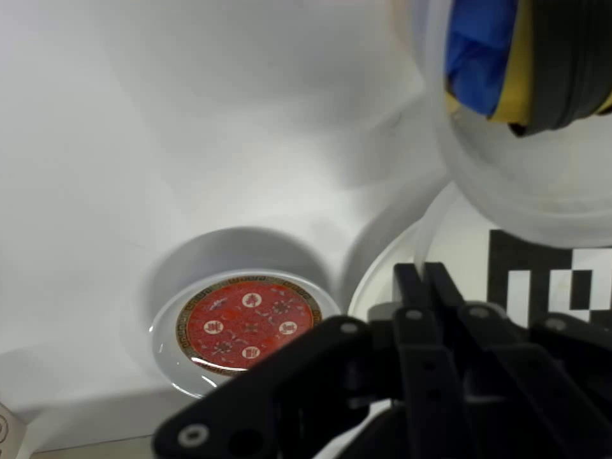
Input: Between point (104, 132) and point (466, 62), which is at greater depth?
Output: point (104, 132)
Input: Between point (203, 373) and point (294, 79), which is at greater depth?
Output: point (203, 373)
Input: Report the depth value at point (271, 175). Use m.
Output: 0.19 meters
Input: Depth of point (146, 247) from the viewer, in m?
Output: 0.20 meters
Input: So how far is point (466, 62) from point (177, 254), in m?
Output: 0.14 meters
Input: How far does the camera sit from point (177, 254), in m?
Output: 0.20 meters
